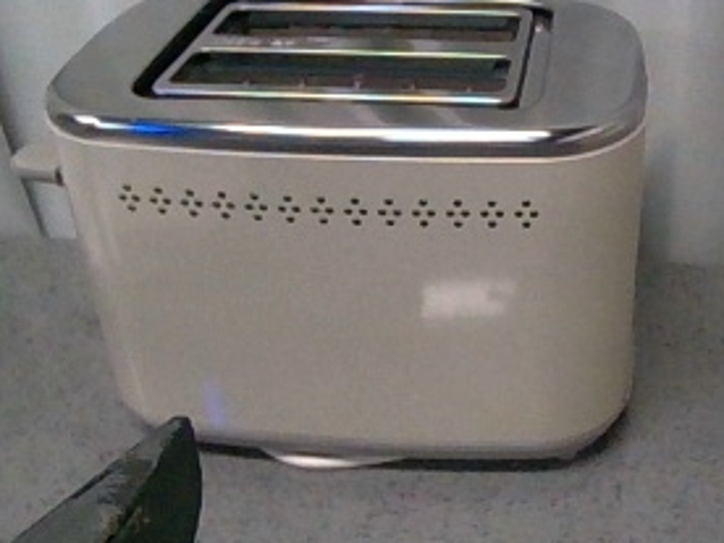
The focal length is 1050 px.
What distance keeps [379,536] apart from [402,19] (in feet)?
0.785

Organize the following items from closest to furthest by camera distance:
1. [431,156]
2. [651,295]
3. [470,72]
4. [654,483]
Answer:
[431,156]
[470,72]
[654,483]
[651,295]

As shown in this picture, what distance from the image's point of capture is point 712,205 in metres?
0.617

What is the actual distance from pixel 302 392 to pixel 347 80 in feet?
0.463

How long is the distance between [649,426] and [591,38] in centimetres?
19.2

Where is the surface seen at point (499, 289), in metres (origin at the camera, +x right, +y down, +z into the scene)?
(0.057, 0.007, 0.425)

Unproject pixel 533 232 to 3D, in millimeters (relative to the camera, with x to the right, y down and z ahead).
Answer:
(68, -16, 408)

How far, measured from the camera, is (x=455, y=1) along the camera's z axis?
50.3 cm

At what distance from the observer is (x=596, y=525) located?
45.9 cm

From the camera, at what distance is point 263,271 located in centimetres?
44.3

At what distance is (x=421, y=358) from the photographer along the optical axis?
0.453m

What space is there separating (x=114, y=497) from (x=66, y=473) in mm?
460

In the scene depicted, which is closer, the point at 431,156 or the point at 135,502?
the point at 135,502

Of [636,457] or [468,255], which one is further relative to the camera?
[636,457]

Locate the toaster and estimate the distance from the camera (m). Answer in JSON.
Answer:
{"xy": [352, 253], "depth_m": 0.428}

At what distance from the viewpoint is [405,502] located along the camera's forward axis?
485mm

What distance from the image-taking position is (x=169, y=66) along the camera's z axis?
1.539ft

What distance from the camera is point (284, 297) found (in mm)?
449
